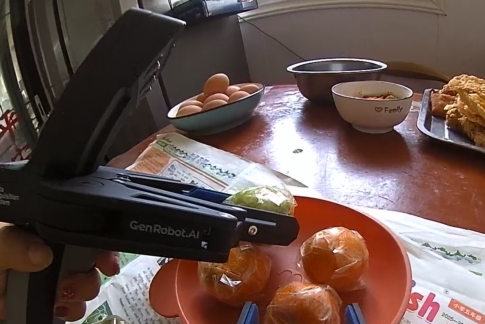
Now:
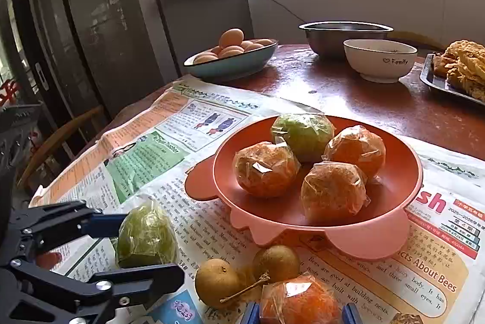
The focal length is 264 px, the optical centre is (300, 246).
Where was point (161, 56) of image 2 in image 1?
[152, 96]
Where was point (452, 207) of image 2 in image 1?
[446, 312]
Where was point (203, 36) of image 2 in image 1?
[195, 73]
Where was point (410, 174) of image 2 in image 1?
[397, 279]
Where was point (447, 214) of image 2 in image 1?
[439, 322]
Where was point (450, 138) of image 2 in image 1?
[450, 206]
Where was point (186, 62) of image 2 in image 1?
[170, 113]
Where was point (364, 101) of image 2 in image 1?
[354, 161]
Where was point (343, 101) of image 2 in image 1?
[331, 163]
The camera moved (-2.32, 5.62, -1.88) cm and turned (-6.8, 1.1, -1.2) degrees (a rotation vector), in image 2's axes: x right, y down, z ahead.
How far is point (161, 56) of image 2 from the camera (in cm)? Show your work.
Same point in image 1: (152, 96)
Lens distortion: too large to triangulate
Depth by eye ≈ 59.6 cm
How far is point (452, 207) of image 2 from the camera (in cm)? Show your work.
Same point in image 1: (446, 312)
Lens distortion: too large to triangulate
Depth by eye ≈ 17.5 cm
